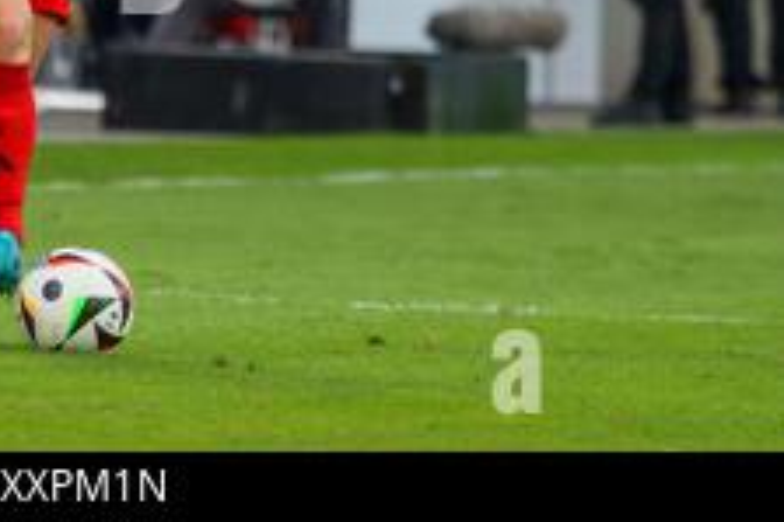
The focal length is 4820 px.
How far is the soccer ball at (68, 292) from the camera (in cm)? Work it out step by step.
Opposite edges: (16, 299), (134, 299)
Actual size ≈ 30.8 cm
Size in the image = 134 - 16 = 118 px
Depth = focal length · actual size / size in the image = 4820 · 30.8 / 118 = 1258.1 cm
